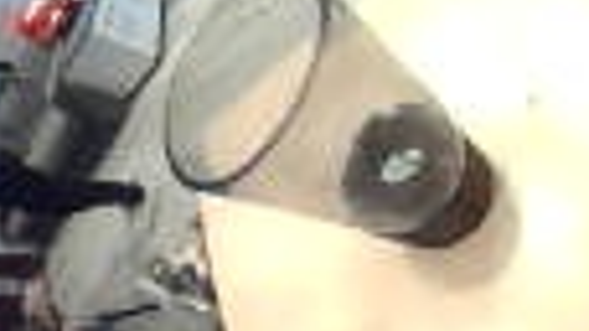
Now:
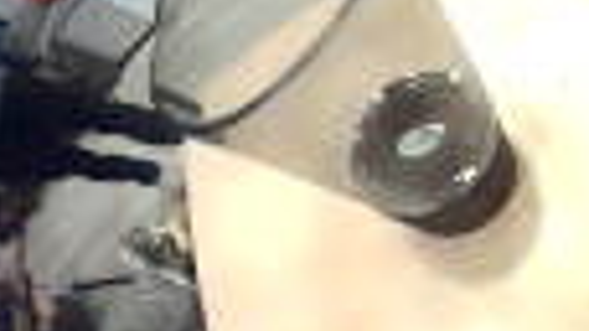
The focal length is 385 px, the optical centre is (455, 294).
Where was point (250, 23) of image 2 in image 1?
[241, 82]
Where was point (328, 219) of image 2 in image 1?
[332, 242]
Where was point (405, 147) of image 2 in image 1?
[388, 173]
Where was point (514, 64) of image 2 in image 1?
[489, 83]
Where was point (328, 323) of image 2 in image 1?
out of view
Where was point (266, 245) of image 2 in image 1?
[278, 268]
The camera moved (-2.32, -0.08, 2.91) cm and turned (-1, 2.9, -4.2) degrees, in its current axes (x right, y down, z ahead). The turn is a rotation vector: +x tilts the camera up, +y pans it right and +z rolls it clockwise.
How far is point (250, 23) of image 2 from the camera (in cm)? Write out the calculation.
Match in image 1: (241, 82)
Lens distortion: too large to triangulate
Estimated depth ~ 15.9 cm
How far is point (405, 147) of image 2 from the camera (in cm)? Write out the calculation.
Match in image 1: (388, 173)
Lens distortion: too large to triangulate
Estimated depth ~ 17.0 cm
